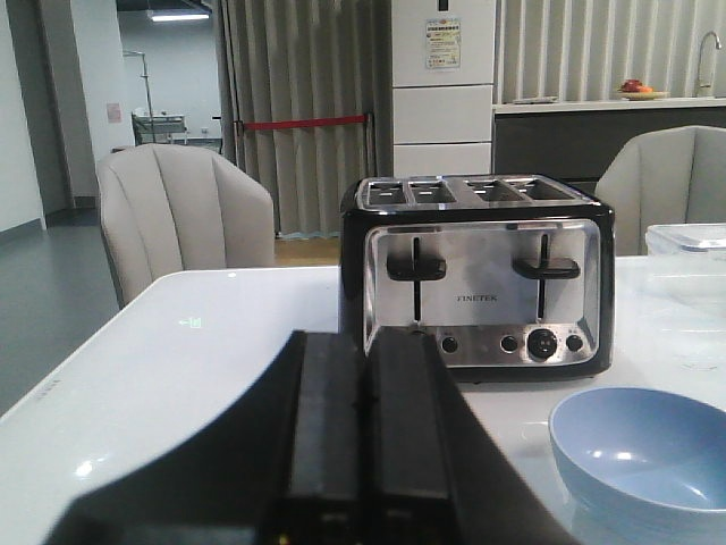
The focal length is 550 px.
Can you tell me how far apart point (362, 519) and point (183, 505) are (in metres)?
0.023

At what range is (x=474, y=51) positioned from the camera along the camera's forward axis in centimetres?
325.2

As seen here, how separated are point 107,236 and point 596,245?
46.71 inches

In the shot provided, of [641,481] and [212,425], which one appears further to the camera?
[641,481]

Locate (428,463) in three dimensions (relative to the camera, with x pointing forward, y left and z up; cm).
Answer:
(7.6, -0.9, -3.0)

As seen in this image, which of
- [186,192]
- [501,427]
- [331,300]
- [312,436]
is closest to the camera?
[312,436]

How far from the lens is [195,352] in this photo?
63.7 cm

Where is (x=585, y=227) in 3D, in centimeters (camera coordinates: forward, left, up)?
(49.3, -19.6, 1.7)

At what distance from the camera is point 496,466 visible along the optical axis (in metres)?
0.078

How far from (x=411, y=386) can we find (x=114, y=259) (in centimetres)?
140.8

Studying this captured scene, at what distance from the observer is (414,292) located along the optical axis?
516 mm

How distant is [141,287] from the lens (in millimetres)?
1438

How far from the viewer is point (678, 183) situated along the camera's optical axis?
5.414 feet

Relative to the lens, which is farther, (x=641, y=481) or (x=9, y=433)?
(x=9, y=433)

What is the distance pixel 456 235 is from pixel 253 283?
46.1cm

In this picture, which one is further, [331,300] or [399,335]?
[331,300]

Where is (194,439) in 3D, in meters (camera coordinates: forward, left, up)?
(0.077, 0.023, -0.027)

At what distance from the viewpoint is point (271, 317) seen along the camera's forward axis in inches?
28.90

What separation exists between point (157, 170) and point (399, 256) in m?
1.237

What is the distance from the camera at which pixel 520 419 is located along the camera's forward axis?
487mm

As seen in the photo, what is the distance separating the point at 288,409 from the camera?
0.087 meters

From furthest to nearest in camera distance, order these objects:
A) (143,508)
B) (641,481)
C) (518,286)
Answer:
(518,286) > (641,481) > (143,508)

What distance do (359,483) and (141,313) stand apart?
752 mm
